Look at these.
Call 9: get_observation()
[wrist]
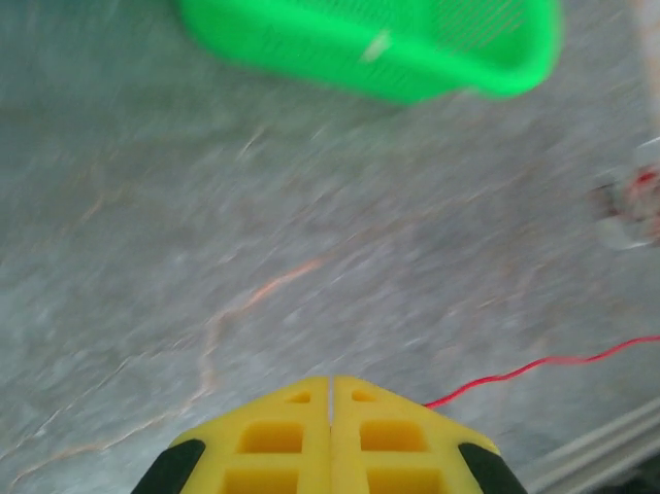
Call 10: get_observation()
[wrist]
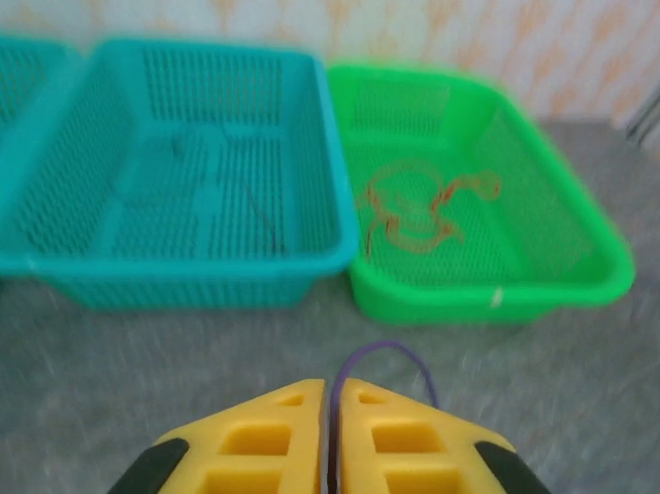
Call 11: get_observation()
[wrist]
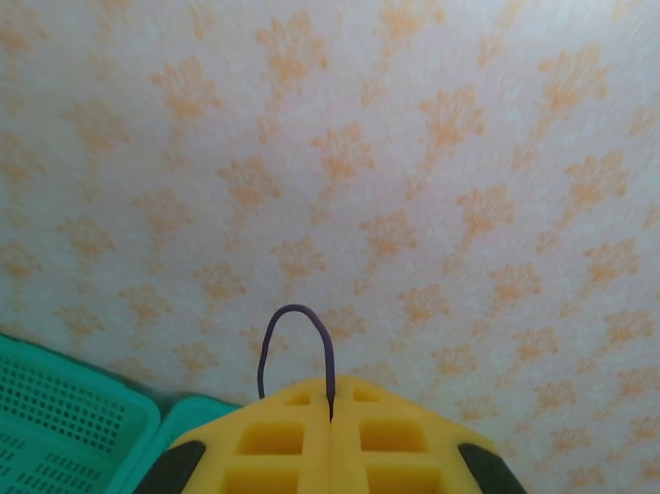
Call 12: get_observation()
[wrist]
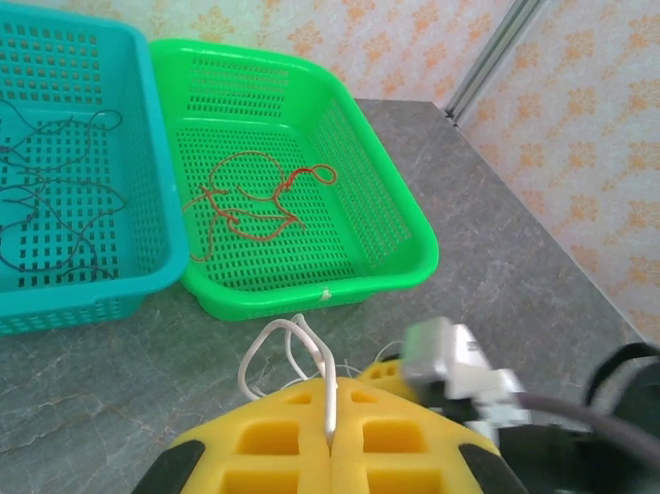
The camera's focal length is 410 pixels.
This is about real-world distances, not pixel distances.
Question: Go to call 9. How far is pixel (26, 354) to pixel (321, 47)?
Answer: 22 cm

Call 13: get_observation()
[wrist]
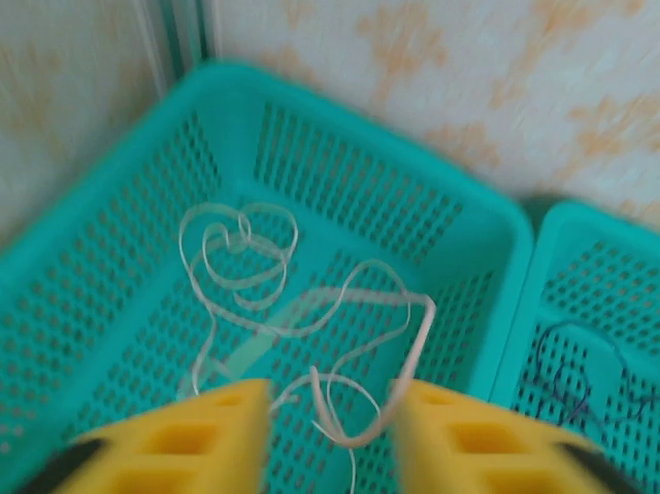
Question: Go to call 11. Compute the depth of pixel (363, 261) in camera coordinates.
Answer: 41 cm

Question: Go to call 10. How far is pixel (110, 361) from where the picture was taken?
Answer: 32 cm

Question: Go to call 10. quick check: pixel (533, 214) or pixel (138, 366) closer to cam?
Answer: pixel (138, 366)

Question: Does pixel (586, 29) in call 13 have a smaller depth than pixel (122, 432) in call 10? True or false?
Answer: true

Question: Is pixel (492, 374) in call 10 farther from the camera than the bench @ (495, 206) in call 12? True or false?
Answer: false

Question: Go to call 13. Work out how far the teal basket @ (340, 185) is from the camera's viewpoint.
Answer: 33 cm

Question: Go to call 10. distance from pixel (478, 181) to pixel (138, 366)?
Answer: 45 cm

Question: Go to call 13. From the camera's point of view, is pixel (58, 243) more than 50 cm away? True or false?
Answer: false

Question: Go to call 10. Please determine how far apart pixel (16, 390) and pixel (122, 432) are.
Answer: 9 cm

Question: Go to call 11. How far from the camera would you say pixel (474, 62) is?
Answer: 31 cm

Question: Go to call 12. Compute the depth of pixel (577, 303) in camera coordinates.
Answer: 60 cm

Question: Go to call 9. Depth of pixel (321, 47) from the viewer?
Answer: 22 cm

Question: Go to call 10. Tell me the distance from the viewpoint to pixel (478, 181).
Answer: 53 cm

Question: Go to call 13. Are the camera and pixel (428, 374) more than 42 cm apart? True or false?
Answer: false

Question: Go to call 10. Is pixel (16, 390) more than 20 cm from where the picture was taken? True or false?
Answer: true

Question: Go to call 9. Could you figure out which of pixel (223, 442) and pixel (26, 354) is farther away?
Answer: pixel (26, 354)

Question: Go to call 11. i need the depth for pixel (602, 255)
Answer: 39 cm

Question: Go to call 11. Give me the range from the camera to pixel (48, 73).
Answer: 34 cm

